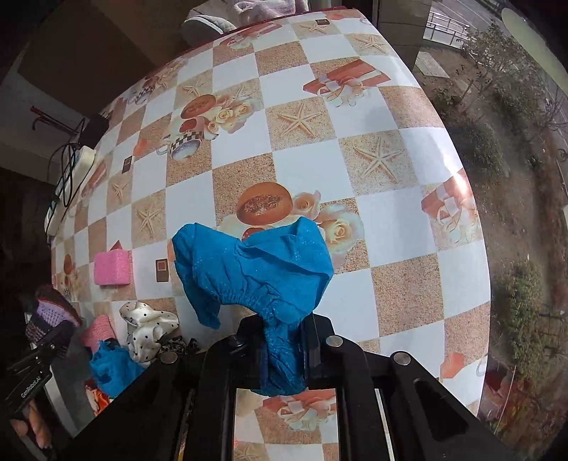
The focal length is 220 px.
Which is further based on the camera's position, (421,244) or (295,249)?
(421,244)

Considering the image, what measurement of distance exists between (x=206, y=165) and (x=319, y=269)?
182mm

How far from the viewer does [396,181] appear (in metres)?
0.178

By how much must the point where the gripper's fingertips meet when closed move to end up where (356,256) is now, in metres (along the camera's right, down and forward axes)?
(0.059, -0.024, 0.050)

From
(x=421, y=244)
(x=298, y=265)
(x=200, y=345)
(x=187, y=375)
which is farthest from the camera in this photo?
(x=200, y=345)

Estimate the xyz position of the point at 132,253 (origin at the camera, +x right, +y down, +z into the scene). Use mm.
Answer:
(-194, 15, 227)

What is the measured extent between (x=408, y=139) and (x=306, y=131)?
104 mm

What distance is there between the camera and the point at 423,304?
16.2 cm

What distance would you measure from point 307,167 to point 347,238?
75mm

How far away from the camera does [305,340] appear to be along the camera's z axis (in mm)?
81

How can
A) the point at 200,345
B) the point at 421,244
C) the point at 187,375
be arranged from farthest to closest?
the point at 200,345
the point at 421,244
the point at 187,375

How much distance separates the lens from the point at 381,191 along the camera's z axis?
7.09 inches

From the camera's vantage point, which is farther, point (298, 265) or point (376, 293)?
point (376, 293)

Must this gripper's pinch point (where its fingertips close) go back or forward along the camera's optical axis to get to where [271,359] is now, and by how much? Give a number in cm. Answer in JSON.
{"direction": "back", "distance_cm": 4.6}

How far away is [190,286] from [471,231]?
0.779 ft

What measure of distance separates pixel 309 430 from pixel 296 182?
0.838 feet

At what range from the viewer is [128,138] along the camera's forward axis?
25.6 cm

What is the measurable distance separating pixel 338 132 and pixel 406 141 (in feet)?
0.229

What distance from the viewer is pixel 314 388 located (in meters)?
0.066

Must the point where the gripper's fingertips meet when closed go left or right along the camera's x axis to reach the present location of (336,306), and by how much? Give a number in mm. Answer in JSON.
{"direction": "right", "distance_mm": 42}

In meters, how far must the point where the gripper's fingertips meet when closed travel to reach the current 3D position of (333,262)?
0.069

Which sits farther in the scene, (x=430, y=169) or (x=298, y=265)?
(x=430, y=169)

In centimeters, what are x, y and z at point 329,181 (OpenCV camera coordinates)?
(4.0, -5.5, 19.0)

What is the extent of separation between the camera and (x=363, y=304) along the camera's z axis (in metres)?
0.174

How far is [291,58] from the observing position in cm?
21.2

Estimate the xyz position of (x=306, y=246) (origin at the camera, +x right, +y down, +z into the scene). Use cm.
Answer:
(1.0, 0.2, 10.3)

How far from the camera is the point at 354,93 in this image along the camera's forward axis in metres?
0.192
